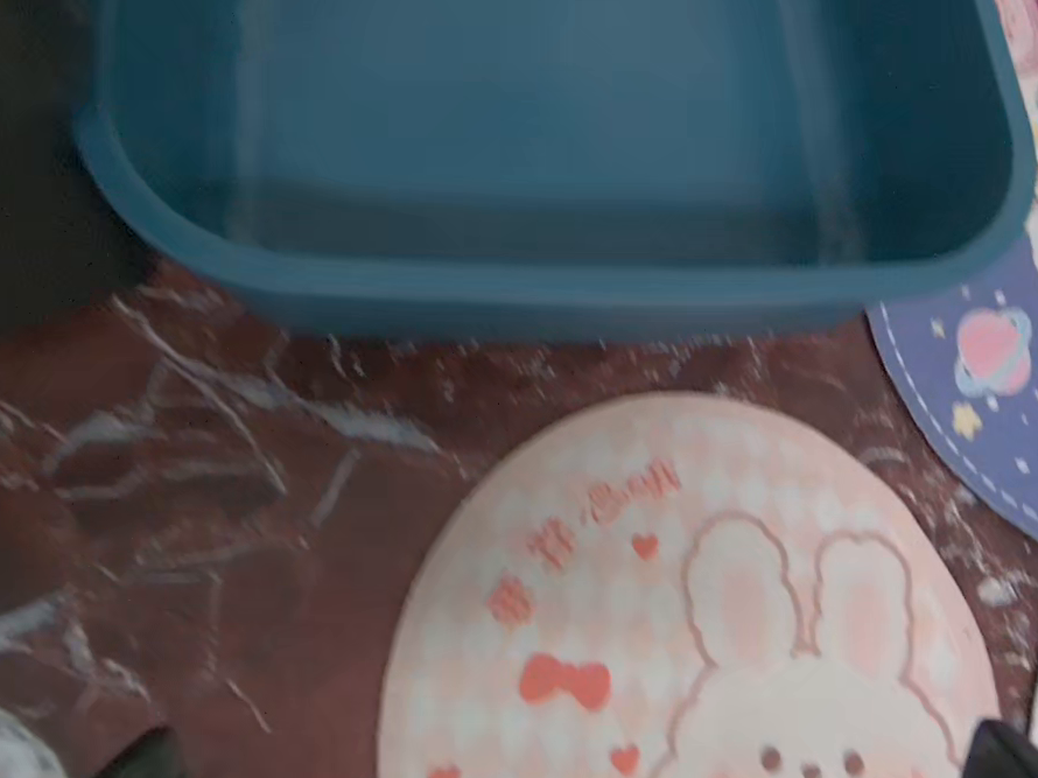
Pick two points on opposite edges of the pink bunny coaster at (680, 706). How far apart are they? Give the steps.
Real size ≈ 17.9 cm
Opposite edges: (380, 703), (995, 703)
Apparent size = 995 − 380 = 615 px
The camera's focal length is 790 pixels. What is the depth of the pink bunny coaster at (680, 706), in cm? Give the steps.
Depth = focal length × real size ÷ apparent size = 790 × 17.9 ÷ 615 = 23.0 cm
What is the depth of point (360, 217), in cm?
24.5
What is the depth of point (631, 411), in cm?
24.4
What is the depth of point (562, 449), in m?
0.236
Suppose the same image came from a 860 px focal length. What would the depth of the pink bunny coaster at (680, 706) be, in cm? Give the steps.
Depth = focal length × real size ÷ apparent size = 860 × 17.9 ÷ 615 = 25.0 cm
